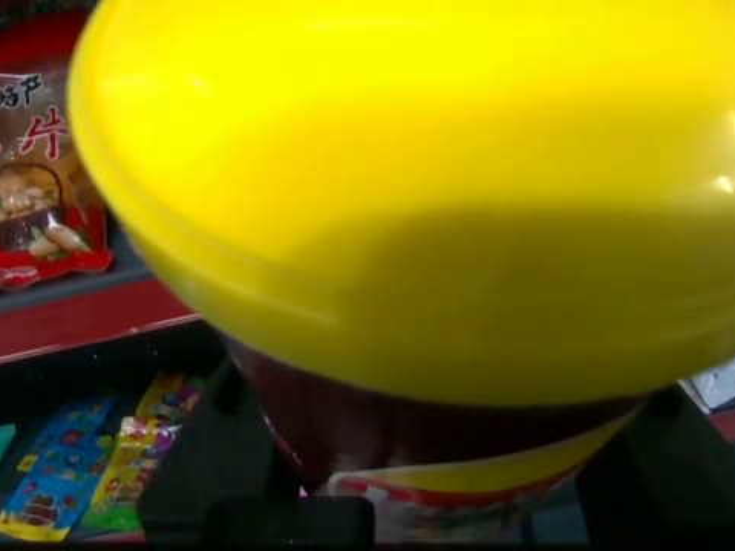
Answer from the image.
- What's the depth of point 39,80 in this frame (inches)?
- 18.5 inches.
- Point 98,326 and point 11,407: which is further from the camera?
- Point 11,407.
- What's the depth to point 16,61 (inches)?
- 19.0 inches.
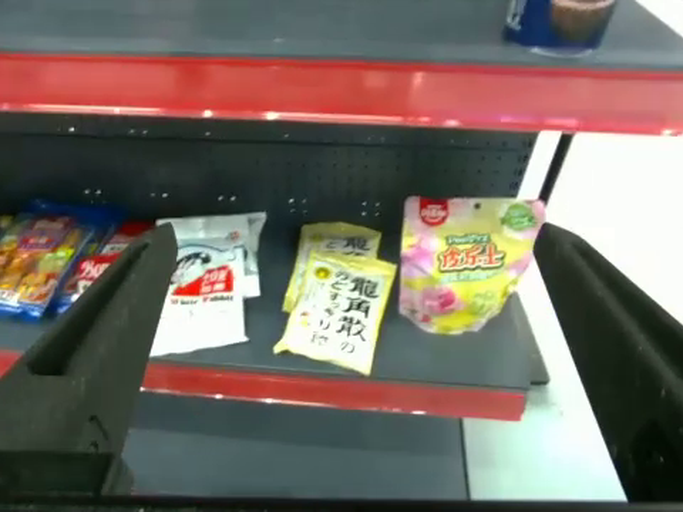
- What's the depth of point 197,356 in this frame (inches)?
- 24.8 inches.
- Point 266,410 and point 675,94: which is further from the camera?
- Point 266,410.
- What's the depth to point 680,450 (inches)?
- 2.9 inches.
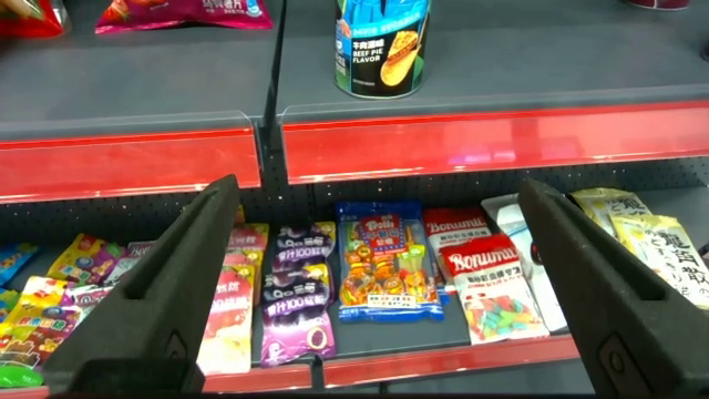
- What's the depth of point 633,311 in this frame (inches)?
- 3.0 inches.
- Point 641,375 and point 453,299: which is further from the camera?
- Point 453,299.
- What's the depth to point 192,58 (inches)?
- 12.3 inches.
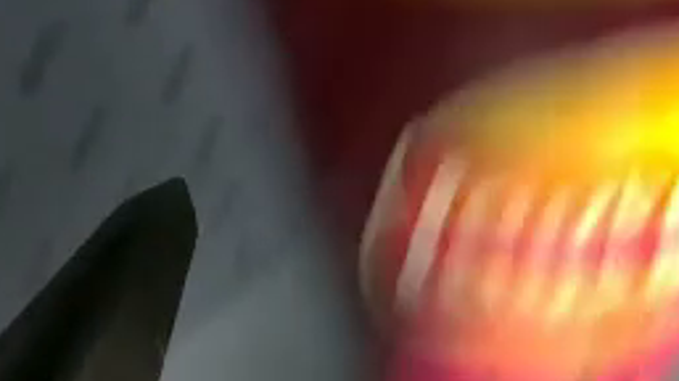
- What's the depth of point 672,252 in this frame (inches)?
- 4.1 inches.
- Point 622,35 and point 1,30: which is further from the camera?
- Point 1,30.
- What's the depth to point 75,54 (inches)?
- 8.7 inches.
